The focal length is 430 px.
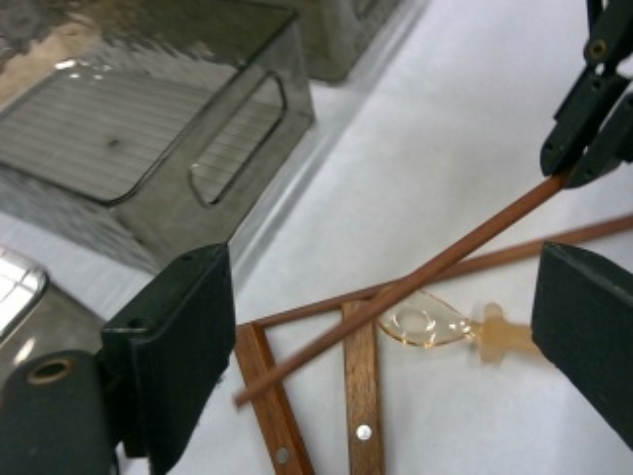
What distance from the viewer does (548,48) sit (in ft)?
1.004

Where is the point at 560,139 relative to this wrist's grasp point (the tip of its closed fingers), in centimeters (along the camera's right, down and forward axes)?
(7.4, -4.5, 4.4)

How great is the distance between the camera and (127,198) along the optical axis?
17.8 centimetres

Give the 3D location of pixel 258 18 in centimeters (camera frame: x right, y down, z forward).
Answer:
(-3.4, -13.1, 26.0)

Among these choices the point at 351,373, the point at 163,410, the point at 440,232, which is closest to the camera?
the point at 163,410

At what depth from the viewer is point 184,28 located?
299 millimetres

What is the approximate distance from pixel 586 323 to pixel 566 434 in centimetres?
12.0

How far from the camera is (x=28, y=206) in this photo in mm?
250

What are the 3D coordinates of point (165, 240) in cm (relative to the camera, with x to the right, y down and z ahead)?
(-7.0, 0.1, 20.6)

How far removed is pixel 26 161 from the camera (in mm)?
323

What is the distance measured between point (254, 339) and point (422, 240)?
10.2 centimetres

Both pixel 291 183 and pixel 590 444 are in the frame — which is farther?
pixel 291 183

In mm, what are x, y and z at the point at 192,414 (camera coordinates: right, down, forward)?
(-22, 32, 78)

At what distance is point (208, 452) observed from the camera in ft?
0.623

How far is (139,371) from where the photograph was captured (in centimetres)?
6.4

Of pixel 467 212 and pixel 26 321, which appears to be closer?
pixel 26 321

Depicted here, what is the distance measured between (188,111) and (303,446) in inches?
9.89

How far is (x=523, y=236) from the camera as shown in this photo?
221 millimetres

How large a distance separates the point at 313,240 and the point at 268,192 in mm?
48

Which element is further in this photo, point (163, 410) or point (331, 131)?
point (331, 131)

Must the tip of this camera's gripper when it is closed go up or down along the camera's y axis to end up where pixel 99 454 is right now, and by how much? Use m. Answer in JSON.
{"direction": "down", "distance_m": 0.016}

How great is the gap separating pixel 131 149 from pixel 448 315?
0.243 meters

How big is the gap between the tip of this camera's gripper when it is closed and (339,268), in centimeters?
11.9

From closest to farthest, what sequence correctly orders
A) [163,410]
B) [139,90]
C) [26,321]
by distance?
[163,410], [26,321], [139,90]

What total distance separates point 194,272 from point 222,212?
0.157 m

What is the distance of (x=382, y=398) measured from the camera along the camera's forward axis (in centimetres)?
18.9

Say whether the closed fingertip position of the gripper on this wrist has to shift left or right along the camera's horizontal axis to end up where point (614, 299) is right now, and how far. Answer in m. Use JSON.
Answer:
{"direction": "right", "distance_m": 0.034}
